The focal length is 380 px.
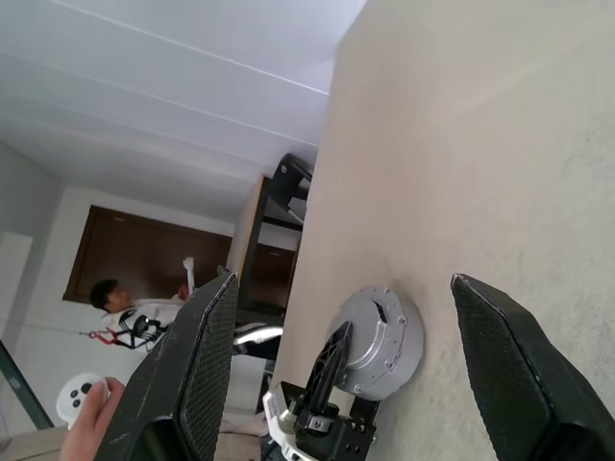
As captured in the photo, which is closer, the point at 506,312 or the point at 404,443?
the point at 506,312

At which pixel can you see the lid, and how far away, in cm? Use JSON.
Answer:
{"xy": [384, 331], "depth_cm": 29.8}

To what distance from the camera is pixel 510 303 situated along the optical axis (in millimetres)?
85

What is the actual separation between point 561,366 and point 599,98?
201mm

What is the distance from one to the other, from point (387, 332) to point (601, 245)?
0.154 m

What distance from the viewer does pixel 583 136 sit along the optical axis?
20.8 centimetres

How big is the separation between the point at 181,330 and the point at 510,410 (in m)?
0.067

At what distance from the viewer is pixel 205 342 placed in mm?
75

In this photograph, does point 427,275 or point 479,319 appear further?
point 427,275

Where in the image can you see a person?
(113, 295)

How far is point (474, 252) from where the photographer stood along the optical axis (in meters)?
0.271

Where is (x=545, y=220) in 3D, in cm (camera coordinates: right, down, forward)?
(14.1, -0.6, 22.1)

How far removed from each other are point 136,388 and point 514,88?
30.5cm

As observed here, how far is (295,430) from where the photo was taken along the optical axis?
29.1 cm

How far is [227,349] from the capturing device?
0.297 ft

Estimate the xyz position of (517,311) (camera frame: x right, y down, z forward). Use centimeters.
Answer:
(4.6, 1.8, 8.2)

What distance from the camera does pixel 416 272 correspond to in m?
0.328

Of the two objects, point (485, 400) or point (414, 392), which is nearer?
point (485, 400)

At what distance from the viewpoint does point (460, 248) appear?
0.933 ft
